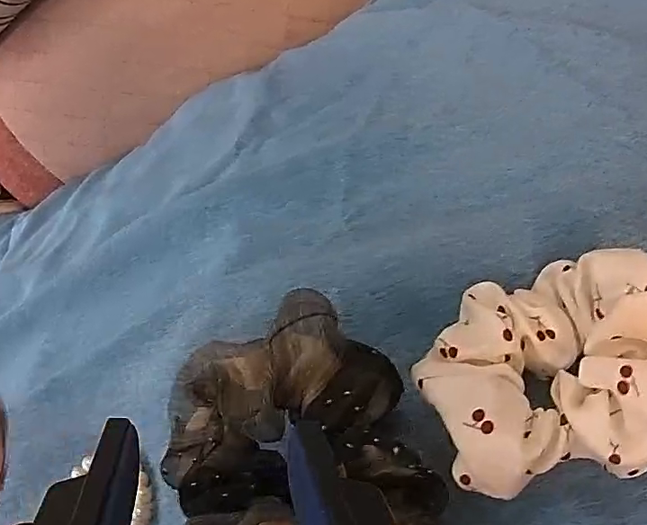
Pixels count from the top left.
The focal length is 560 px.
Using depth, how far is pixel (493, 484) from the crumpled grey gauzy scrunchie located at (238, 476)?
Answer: 8.1 centimeters.
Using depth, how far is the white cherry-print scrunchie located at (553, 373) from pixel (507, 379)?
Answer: 2.1 centimeters.
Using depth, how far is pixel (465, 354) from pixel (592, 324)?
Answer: 4.2 centimeters.
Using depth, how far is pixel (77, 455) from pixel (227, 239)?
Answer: 15.0 centimeters.
